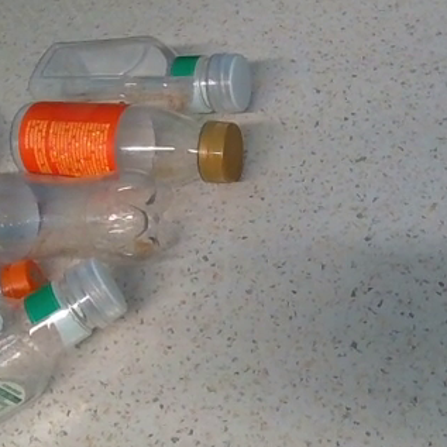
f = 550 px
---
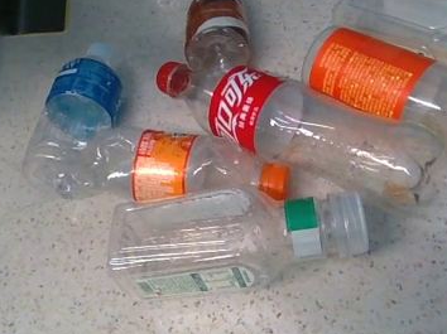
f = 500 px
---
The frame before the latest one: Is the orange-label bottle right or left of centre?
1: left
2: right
1
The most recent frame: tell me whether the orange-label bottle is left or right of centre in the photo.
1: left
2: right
2
